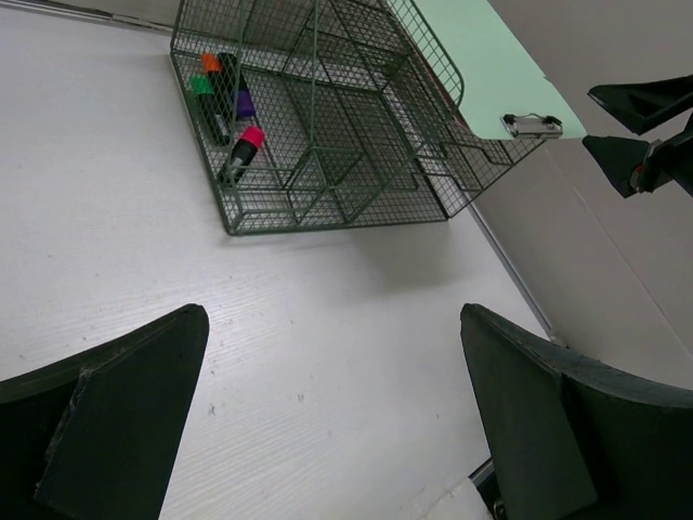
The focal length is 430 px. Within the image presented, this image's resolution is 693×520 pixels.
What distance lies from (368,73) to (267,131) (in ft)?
1.11

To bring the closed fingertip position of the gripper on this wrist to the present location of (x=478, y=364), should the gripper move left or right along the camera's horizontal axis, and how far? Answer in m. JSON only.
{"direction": "right", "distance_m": 0.045}

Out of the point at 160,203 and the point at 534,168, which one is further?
the point at 534,168

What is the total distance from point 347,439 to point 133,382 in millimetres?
371

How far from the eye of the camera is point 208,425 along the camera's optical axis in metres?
0.37

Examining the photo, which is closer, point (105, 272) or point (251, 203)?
point (105, 272)

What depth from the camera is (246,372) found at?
414 mm

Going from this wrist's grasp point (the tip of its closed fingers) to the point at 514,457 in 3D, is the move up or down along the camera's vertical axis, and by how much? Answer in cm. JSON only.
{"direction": "down", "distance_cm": 3.1}

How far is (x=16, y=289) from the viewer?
0.35 meters

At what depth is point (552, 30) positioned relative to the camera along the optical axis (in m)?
0.67

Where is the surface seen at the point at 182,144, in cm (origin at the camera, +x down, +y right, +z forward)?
(-14.7, -20.2, 51.0)

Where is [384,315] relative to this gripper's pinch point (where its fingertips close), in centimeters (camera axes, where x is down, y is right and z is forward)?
(4.7, 5.1, 39.6)

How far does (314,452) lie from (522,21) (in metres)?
0.73

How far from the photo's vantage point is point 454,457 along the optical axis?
0.49 metres

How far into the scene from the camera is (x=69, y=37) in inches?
19.83

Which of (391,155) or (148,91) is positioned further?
(391,155)

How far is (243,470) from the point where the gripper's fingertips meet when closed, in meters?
0.29

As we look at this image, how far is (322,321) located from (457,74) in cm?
30.3

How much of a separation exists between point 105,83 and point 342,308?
15.27 inches

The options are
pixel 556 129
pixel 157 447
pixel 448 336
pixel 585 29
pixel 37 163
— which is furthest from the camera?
pixel 585 29

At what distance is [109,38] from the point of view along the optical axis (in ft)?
1.76

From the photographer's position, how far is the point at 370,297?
548mm

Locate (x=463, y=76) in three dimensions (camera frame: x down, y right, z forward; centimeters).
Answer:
(-20.8, 12.5, 46.1)

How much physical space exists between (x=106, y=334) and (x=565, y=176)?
701 millimetres

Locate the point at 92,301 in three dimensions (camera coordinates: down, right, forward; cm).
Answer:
(3.1, -22.7, 37.1)

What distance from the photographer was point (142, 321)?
1.265 feet

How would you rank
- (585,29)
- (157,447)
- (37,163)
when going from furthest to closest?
(585,29)
(37,163)
(157,447)
